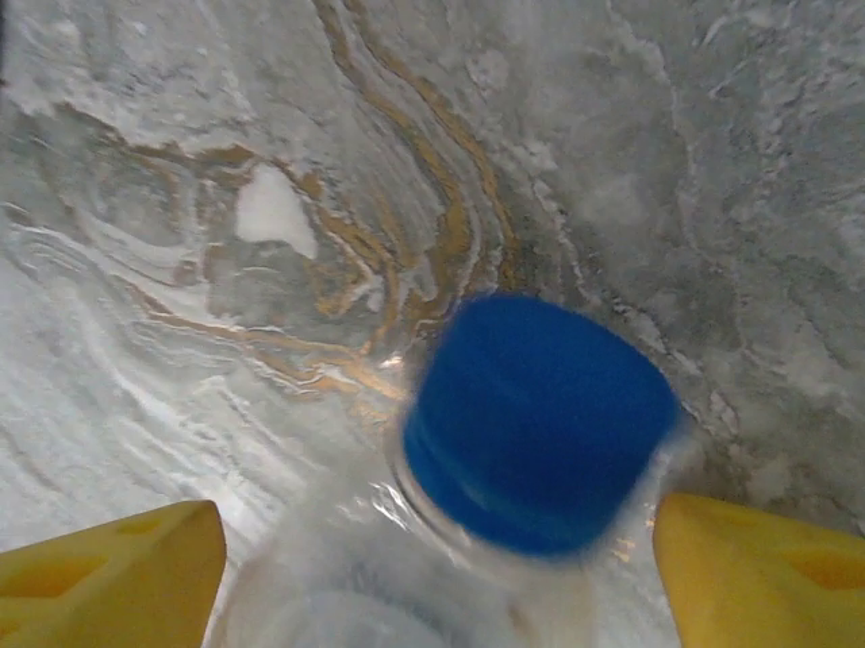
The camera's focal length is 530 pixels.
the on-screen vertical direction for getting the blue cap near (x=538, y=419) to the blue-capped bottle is down
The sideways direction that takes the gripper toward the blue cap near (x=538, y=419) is right.
